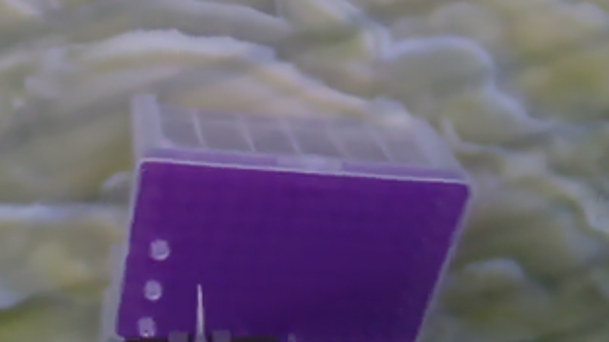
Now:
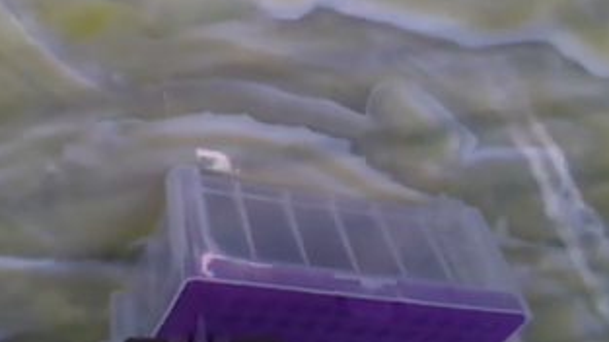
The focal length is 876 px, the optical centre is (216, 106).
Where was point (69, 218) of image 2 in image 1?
[43, 158]
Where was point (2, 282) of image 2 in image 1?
[0, 236]
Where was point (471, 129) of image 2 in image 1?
[380, 22]
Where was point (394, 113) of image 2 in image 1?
[303, 13]
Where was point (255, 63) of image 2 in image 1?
out of view
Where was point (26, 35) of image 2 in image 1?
out of view
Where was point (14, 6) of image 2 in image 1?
out of view
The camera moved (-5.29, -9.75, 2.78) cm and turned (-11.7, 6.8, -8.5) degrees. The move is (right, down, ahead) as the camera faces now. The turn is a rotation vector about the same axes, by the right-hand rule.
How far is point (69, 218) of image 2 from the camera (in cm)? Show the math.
Match in image 1: (43, 158)
Lens distortion: small
Without the rotation = (43, 158) rotated by (11.7, -6.8, 8.5) degrees = (-63, -58)
Disparity in y = -58 - 218 = -276 px
Pixels from centre = -58 - 106 = -164 px
Depth = (focal length * move down - pixels from centre * move ahead) / disparity = (876 * (-9.75) - (-164) * 2.78) / (-276) = (-8541 - (-455.92)) / (-276) = -8085.08 / (-276) = 29.3 cm
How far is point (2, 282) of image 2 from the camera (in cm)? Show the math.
Match in image 1: (0, 236)
Lens distortion: small
Without the rotation = (0, 236) rotated by (11.7, -6.8, 8.5) degrees = (-117, 16)
Disparity in y = 16 - 282 = -266 px
Pixels from centre = 16 - 106 = -90 px
Depth = (focal length * move down - pixels from centre * move ahead) / disparity = (876 * (-9.75) - (-90) * 2.78) / (-266) = (-8541 - (-250.2)) / (-266) = -8290.8 / (-266) = 31.2 cm
